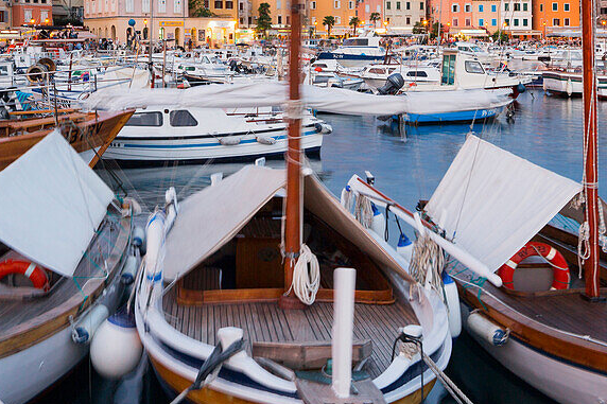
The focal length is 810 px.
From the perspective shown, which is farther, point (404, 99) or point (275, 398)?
point (404, 99)

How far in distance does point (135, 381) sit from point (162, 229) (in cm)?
190

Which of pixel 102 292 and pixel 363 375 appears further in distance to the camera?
pixel 102 292

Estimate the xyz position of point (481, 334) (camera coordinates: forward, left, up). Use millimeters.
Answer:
(9014, -1934, -1451)

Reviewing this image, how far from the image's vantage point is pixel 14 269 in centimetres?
900

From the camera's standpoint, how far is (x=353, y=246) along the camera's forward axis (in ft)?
30.2

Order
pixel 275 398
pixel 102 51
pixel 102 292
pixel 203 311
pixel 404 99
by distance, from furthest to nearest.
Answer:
pixel 102 51 > pixel 404 99 > pixel 102 292 > pixel 203 311 > pixel 275 398

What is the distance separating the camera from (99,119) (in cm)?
1974

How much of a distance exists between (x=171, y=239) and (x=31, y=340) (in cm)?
258

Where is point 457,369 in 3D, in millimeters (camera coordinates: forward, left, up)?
(9947, -1856, -2027)

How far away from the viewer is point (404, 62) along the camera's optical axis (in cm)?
5415

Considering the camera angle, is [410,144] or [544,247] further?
[410,144]

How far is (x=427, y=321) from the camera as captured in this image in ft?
24.5

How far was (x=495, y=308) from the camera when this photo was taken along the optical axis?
8.80 m

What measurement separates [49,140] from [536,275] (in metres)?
6.33

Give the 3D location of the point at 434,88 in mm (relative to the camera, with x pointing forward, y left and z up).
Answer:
(40104, -6386, 5574)

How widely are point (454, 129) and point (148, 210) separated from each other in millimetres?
22227

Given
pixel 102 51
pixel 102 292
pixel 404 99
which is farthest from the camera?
pixel 102 51

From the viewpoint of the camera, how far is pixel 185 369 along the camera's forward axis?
21.3 feet

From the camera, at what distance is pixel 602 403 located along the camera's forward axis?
7809mm

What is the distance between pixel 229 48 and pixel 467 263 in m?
65.9

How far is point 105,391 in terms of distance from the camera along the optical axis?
9216 millimetres

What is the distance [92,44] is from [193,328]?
2738 inches
